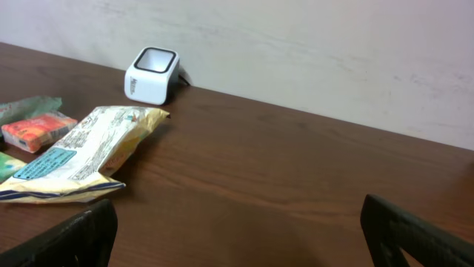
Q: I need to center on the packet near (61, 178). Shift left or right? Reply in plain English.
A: To bring the tool in line with the packet near (61, 178), nudge it left.
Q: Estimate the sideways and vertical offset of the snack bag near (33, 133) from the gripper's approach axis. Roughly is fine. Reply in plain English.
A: In gripper coordinates, pointing the fingers straight at the snack bag near (33, 133) calls for a shift of 0.27 meters to the left and 0.06 meters down.
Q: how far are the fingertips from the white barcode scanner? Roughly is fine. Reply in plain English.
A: Measured from the fingertips, the white barcode scanner is 0.45 meters away.
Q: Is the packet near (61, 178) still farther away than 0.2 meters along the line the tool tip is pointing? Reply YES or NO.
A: NO
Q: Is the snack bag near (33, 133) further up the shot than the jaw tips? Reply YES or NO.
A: YES.
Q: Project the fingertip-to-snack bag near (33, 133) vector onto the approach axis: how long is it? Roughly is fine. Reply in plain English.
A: Along where the gripper points, the separation between its tips and the snack bag near (33, 133) is 0.21 meters.
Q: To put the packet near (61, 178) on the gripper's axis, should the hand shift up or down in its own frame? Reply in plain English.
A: In the gripper's frame, pointing straight at the packet near (61, 178) requires the gripper to move down.
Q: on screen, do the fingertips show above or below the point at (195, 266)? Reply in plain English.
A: The fingertips appear above the point at (195, 266) in the 2D image.
